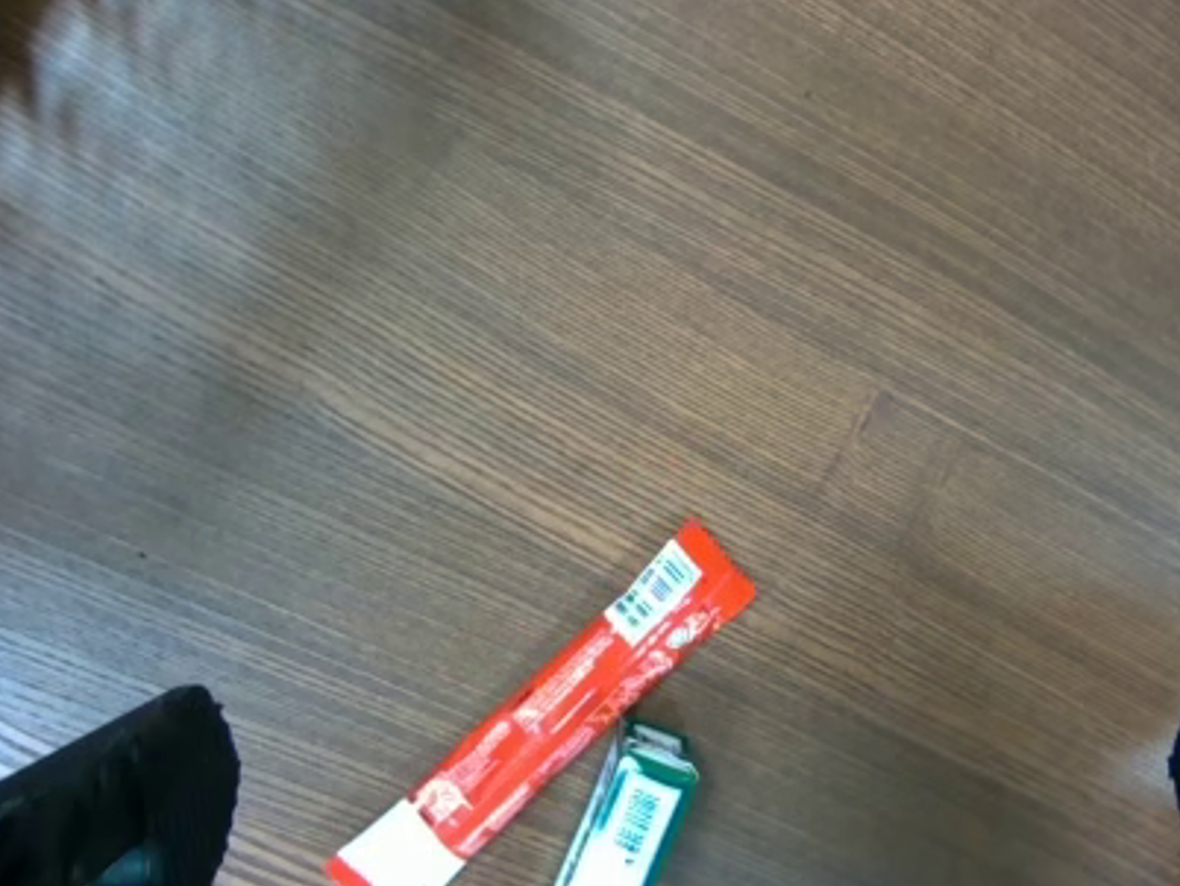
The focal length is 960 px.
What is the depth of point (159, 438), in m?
0.286
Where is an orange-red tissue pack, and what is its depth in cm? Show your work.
Location: (397, 863)
Endpoints: (513, 698), (572, 760)
Size in the image = √((572 − 513)² + (760 − 698)²) = 86 px
Physical size ≈ 2.7 cm
Depth = focal length × physical size / size in the image = 960 × 2.7 / 86 = 30.1 cm
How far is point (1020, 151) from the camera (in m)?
0.347
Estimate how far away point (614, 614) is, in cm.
31.2
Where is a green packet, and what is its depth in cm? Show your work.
Location: (644, 784)
Endpoints: (582, 819), (667, 853)
Size in the image = √((667 − 582)² + (853 − 819)²) = 92 px
Physical size ≈ 2.7 cm
Depth = focal length × physical size / size in the image = 960 × 2.7 / 92 = 28.2 cm
